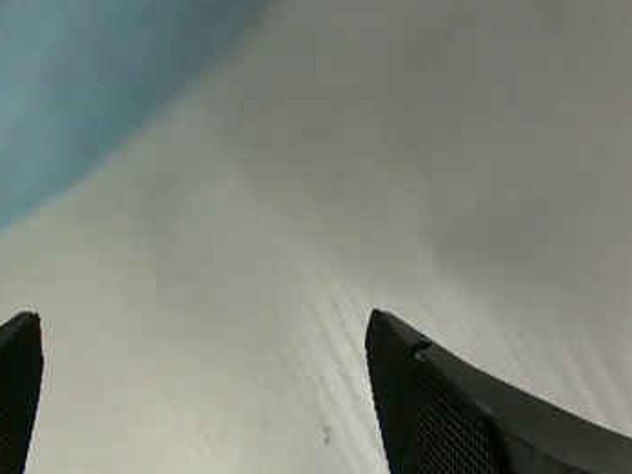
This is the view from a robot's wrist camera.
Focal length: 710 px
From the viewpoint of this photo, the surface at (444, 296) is 0.169 meters away.
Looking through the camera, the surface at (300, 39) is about 0.171 meters away.
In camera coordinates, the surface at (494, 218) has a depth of 0.162 meters.
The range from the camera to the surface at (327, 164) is 0.173 meters.
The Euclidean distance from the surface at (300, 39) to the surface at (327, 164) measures 0.031 meters.
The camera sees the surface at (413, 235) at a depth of 0.169 meters.
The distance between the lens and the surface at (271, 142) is 0.178 meters.
